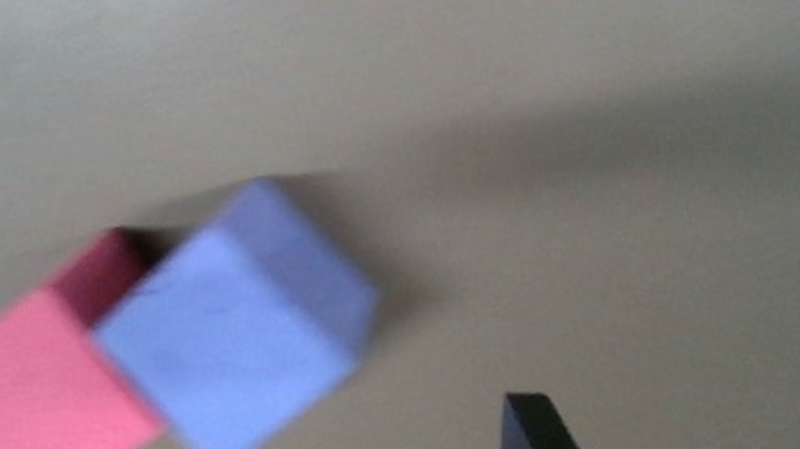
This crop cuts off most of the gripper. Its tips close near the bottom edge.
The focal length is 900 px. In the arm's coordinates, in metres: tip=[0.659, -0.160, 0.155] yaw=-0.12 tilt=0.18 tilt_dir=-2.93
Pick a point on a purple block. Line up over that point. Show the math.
Purple block: at (250, 320)
Where the gripper would land: (343, 208)
Offset right in the picture ≈ -0.022 m
Offset up in the picture ≈ -0.019 m
Picture right, in the arm's axes = (cos(yaw), sin(yaw)) = (cos(-0.12), sin(-0.12)) = (0.993, -0.120)
Picture up, in the arm's axes = (-sin(yaw), cos(yaw)) = (0.120, 0.993)
Move = offset right × picture right + offset up × picture up = -0.022 × (0.993, -0.120) + (-0.019) × (0.120, 0.993) = (-0.024, -0.016) m
Goal = tip + move = (0.659, -0.160) + (-0.024, -0.016) = (0.635, -0.176) m
Distance to move = √((-0.024)² + (-0.016)²) = 0.029 m
Lined up before moving (within 0.02 m)? 0.029 ≥ 0.02, so no
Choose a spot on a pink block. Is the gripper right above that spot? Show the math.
Pink block: at (61, 420)
Where the gripper would land: (343, 208)
Offset right in the picture ≈ -0.086 m
Offset up in the picture ≈ -0.057 m
Picture right, in the arm's axes = (cos(yaw), sin(yaw)) = (cos(-0.12), sin(-0.12)) = (0.993, -0.120)
Picture up, in the arm's axes = (-sin(yaw), cos(yaw)) = (0.120, 0.993)
Move = offset right × picture right + offset up × picture up = -0.086 × (0.993, -0.120) + (-0.057) × (0.120, 0.993) = (-0.092, -0.046) m
Goal = tip + move = (0.659, -0.160) + (-0.092, -0.046) = (0.567, -0.206) m
Distance to move = √((-0.092)² + (-0.046)²) = 0.103 m
Lined up (within 0.02 m)? 0.103 ≥ 0.02, so no
